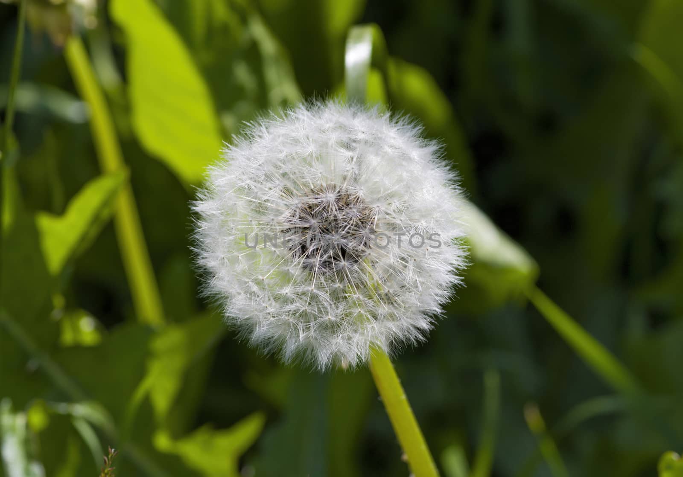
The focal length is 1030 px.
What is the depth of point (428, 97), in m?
0.236
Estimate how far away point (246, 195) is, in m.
0.164
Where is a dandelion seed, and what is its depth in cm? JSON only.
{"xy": [331, 233], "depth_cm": 15.9}
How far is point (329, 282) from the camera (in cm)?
15.5
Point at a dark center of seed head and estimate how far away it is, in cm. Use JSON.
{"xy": [329, 229], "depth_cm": 15.9}
